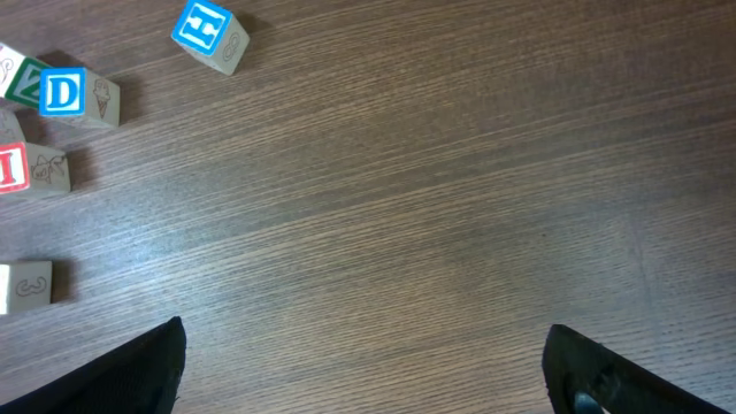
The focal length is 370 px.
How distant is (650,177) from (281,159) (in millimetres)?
237

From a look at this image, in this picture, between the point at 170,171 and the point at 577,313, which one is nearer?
the point at 577,313

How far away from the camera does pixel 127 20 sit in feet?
0.863

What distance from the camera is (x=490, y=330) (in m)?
0.234

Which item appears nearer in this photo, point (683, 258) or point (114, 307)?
point (683, 258)

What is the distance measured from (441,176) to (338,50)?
11.0 centimetres

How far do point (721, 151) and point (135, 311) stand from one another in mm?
393

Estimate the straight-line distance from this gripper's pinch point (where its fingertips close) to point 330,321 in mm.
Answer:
152

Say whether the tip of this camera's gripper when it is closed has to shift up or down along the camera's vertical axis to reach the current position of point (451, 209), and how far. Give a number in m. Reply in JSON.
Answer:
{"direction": "up", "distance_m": 0.032}

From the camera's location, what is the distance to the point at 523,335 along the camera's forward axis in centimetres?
23.2

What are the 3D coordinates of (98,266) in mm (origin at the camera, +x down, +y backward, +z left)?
(41, -253, 182)

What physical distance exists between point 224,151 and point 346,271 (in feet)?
0.379

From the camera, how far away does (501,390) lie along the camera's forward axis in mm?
231

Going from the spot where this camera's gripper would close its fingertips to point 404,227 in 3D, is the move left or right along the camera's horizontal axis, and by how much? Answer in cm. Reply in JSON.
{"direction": "right", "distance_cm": 2.6}

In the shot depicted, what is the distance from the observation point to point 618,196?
23.4 centimetres

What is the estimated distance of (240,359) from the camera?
24.2 cm

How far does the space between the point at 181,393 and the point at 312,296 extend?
0.356 ft

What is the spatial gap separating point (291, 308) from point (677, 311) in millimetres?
241

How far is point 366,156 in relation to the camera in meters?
0.246

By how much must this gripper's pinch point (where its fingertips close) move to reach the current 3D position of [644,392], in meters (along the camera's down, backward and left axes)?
(-0.003, 0.032, -0.047)

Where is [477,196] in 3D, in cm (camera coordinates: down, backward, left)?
(-0.6, -24.0, -7.3)

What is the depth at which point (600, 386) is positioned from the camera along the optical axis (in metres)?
0.073

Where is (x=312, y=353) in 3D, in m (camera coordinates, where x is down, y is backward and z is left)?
(0.095, -0.240, 0.034)

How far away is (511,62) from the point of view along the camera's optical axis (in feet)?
0.800
